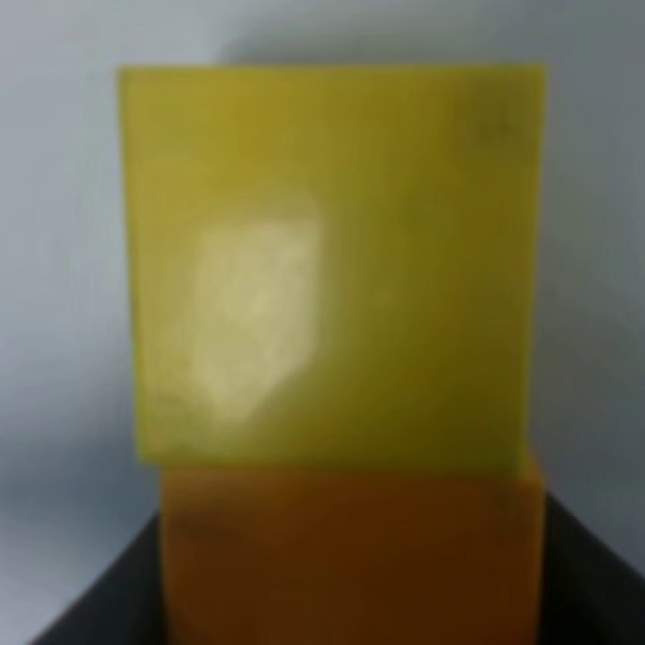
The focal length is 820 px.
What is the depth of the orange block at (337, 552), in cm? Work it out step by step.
Real size ~ 4.6 cm
Edge pixels: (161, 552), (540, 552)
Apparent size = 540 - 161 = 379 px
Depth = focal length * real size / apparent size = 820 * 4.6 / 379 = 10.0 cm
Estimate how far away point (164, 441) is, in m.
0.097
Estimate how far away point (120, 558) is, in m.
0.109
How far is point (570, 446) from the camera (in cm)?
12.6
